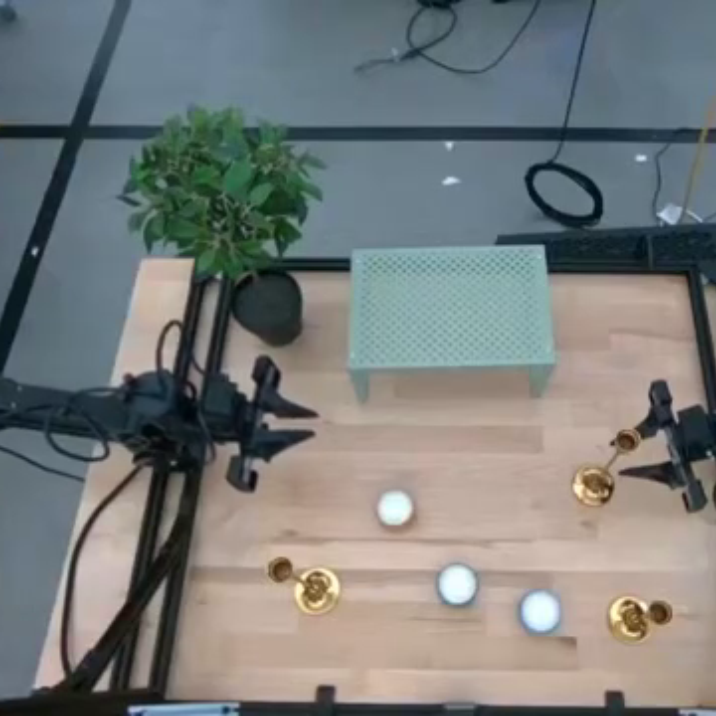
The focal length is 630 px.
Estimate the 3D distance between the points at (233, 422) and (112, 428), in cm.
16.7
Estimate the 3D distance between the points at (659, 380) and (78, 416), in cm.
78.8
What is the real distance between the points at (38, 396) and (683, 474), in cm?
86.0
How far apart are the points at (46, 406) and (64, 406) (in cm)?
2.1
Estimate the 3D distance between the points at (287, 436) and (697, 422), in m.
0.525
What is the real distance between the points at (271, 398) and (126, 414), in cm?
19.9
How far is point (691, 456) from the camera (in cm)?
84.2
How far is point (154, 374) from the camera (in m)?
0.786
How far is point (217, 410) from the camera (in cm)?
77.8
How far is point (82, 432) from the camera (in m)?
0.895
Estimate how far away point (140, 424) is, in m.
0.821
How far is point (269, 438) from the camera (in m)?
0.824
